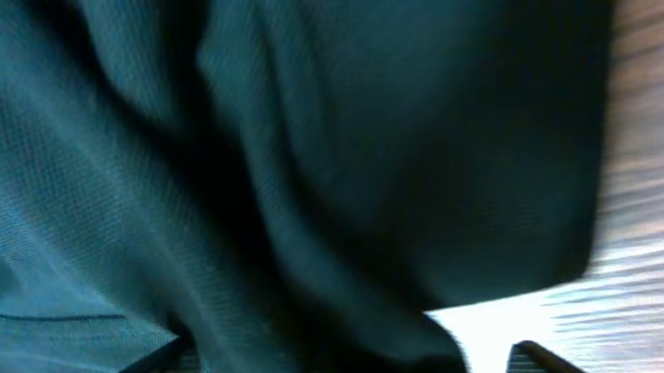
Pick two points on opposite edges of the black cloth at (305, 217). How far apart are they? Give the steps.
Physical size ≈ 13.8 cm
Opposite edges: (23, 217), (594, 217)
Size in the image = 594 − 23 = 571 px
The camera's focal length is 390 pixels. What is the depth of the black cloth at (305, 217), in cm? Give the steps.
Depth = focal length × physical size / size in the image = 390 × 13.8 / 571 = 9.4 cm
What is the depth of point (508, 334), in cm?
11.8
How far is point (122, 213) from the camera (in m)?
0.093
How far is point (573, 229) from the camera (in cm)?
9.1
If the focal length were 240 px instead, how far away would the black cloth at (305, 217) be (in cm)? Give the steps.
Depth = focal length × physical size / size in the image = 240 × 13.8 / 571 = 5.8 cm
